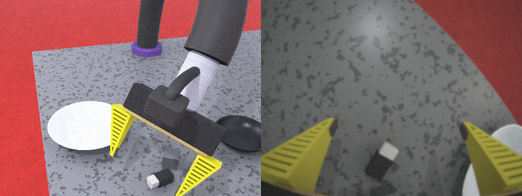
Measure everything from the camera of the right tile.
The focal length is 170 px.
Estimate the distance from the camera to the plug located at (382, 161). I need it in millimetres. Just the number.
159
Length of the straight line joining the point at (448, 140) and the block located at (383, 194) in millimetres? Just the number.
99
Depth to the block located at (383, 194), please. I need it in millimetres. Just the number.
154
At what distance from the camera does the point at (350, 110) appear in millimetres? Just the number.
172
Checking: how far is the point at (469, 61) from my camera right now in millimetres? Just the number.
197
